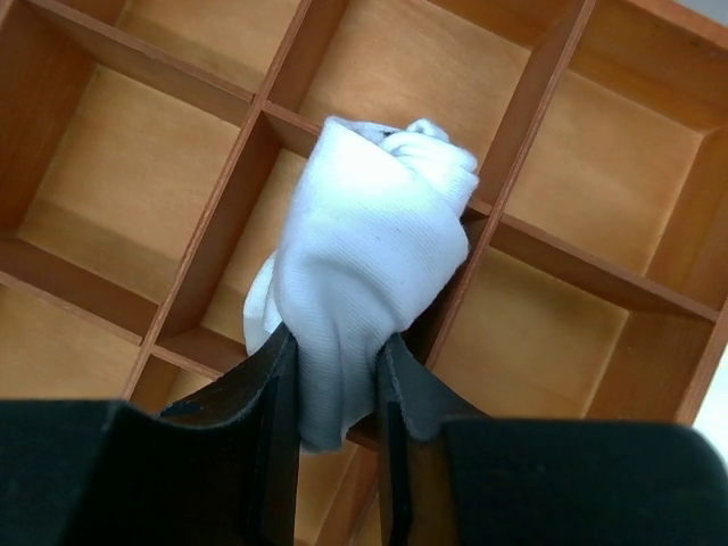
> From the camera's point of view, which is nearer: point x=108, y=273 or point x=88, y=42?
point x=88, y=42
> Which one is less deep in the scene, point x=36, y=271 or point x=561, y=411?
point x=36, y=271
> what is distance of point x=307, y=108 to the camera
In millimeters, please.
186 mm
> Distance of point x=513, y=88 from the lens? In millimeters, please.
190 mm
> From the camera, how far is point x=170, y=85? In millimeters, please.
169 mm
